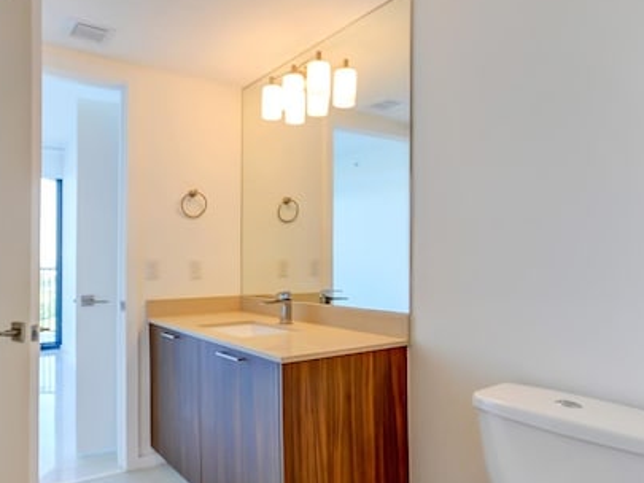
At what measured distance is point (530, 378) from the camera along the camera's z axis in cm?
152

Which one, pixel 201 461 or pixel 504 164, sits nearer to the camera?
pixel 504 164

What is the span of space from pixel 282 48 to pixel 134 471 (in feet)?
7.95

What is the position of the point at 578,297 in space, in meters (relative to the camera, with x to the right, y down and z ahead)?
(0.74, 0.17, 1.43)

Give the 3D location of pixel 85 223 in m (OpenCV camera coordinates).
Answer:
(-1.44, -0.11, 2.71)

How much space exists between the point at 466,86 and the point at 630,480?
1283 mm

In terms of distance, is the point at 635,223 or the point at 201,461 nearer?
the point at 635,223

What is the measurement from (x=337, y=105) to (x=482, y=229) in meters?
0.95

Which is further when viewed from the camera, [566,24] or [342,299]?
[342,299]

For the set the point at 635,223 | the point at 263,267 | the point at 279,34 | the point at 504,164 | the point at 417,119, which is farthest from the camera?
the point at 263,267

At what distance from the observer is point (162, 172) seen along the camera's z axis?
2.62m

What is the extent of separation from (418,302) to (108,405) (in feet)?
6.68

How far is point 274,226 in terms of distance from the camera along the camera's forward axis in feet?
8.97

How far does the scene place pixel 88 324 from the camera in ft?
8.95

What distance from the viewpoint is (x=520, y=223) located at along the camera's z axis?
157cm

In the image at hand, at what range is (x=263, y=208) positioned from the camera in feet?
9.20

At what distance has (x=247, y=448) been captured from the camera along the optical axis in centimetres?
173

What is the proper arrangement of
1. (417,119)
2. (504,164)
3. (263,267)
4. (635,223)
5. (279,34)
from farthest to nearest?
(263,267) → (279,34) → (417,119) → (504,164) → (635,223)

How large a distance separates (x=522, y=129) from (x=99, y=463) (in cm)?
274

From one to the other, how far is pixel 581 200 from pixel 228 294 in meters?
2.01

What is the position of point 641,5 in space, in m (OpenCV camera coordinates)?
(0.84, -0.63, 1.33)

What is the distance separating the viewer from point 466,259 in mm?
1718

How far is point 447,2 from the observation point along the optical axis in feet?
5.93
